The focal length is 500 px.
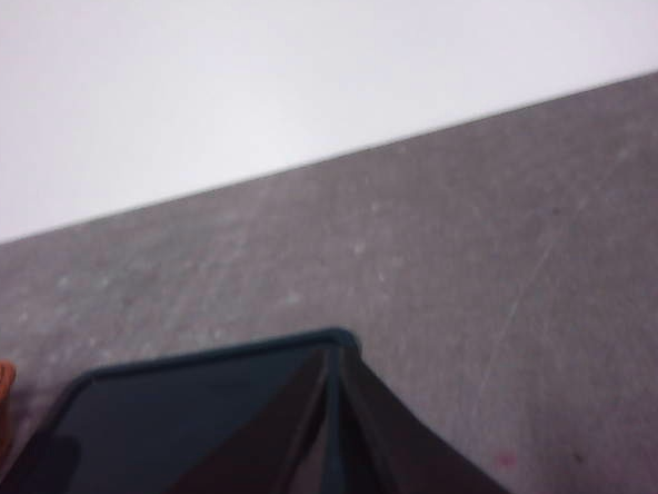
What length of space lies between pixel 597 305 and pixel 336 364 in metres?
0.31

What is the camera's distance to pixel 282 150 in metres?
0.76

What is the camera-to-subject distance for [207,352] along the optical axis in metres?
0.43

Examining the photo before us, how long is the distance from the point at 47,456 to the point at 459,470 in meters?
0.41

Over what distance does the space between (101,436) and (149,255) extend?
311mm

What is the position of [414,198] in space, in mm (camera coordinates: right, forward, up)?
(96, 567, 55)

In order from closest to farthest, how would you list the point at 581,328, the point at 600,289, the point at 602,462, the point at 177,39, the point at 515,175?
the point at 602,462, the point at 581,328, the point at 600,289, the point at 515,175, the point at 177,39

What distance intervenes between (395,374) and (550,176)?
0.29m

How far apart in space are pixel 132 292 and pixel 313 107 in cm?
35.3

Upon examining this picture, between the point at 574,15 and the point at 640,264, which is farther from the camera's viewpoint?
the point at 574,15

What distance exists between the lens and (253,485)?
6.8cm

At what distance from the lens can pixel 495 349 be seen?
349mm

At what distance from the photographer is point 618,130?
1.820 feet

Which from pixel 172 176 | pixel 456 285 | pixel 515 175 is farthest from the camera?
pixel 172 176

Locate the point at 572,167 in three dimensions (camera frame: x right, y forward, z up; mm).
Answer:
(252, 519, 82)

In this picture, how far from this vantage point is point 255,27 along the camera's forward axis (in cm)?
67.2

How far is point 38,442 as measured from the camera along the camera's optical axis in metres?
0.40

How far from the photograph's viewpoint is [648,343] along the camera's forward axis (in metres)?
0.32

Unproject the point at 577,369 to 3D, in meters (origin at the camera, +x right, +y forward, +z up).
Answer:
(0.155, 0.316, -0.077)

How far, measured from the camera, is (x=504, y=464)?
0.28 meters

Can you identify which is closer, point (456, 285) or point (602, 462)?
point (602, 462)

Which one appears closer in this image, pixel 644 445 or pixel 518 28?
pixel 644 445

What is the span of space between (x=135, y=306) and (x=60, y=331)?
89mm
